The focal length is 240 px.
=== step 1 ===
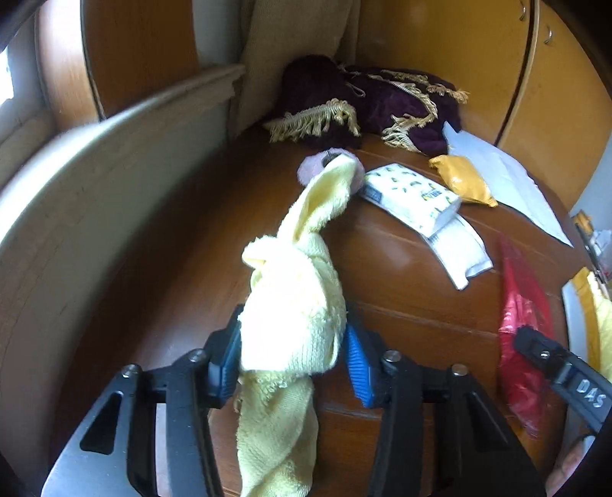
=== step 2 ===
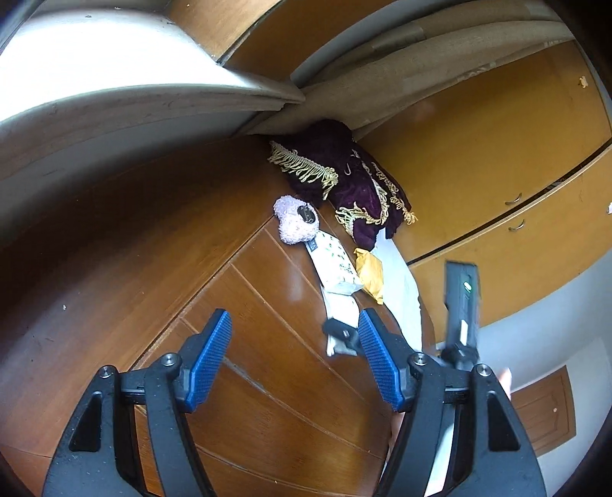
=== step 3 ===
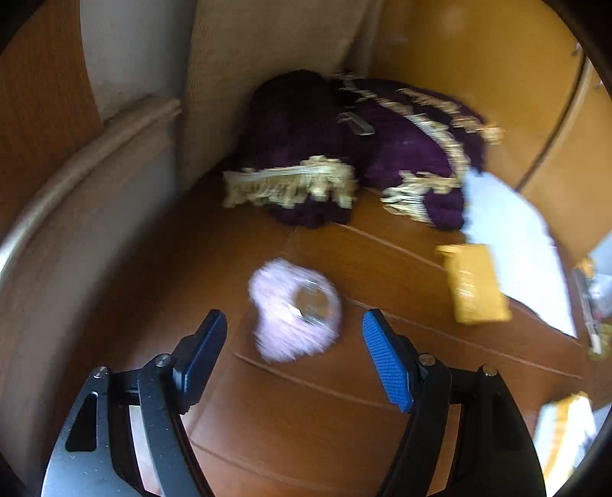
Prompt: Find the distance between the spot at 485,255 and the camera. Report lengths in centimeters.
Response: 16.3 centimetres.

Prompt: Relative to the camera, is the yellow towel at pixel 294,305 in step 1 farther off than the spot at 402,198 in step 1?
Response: No.

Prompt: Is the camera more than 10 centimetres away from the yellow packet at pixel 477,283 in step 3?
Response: Yes.

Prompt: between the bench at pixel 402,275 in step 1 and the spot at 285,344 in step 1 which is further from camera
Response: The bench at pixel 402,275 in step 1, by depth.

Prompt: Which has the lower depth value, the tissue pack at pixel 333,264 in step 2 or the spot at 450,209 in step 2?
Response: That's the tissue pack at pixel 333,264 in step 2.

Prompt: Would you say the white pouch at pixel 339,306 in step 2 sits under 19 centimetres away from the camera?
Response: No.

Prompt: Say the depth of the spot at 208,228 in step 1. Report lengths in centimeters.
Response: Estimated at 17.0 centimetres.

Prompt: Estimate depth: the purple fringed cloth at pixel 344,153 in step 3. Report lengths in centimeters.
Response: 15.9 centimetres.

